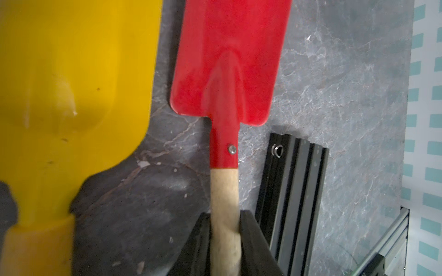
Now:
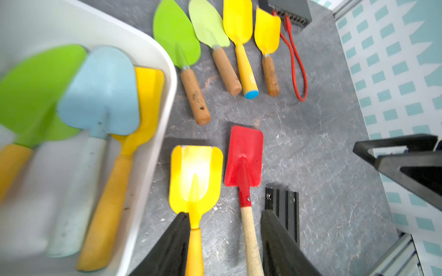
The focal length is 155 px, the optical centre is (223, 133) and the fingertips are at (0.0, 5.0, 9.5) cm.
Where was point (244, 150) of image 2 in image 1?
[237, 30]
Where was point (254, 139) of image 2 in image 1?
[265, 8]
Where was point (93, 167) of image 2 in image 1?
out of view
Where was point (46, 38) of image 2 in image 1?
out of view
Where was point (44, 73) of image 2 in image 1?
out of view
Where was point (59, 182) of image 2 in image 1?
out of view
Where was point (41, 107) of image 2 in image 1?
out of view
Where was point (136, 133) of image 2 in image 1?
out of view
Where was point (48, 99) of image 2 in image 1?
out of view
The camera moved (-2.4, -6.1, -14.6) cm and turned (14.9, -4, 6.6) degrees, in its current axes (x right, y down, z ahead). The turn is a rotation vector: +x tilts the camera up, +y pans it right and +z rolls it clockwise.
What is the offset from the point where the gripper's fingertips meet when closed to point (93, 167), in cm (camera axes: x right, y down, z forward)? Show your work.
Match in image 1: out of view, so can't triangulate
Depth ≈ 16.0 cm
Right of the camera ≈ -13.5 cm
Down from the camera ≈ 3.3 cm
Offset = (right, down, depth) - fingertips = (-13.5, 3.3, 16.0) - (0.0, 5.0, 9.5) = (-13.5, -1.7, 6.5) cm
Would the fingertips close on that exact spot? no
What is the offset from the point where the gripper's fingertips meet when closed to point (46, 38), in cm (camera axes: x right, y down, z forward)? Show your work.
Match in image 1: out of view, so can't triangulate
Depth ≈ 15.2 cm
Right of the camera ≈ -17.4 cm
Down from the camera ≈ -8.7 cm
Offset = (right, down, depth) - fingertips = (-17.4, -8.7, 15.2) - (0.0, 5.0, 9.5) = (-17.4, -13.7, 5.7) cm
Would the fingertips close on that exact spot? no
